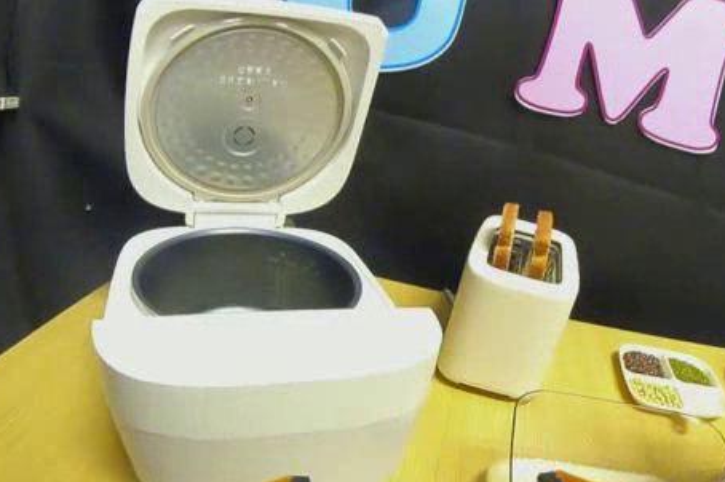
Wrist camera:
Question: Find the white sectioned condiment dish and give the pixel.
Answer: [666, 380]

Question: Let's figure out how wide the white two-slot toaster is. (Unit: cm) Leave out the unit.
Answer: 12.1

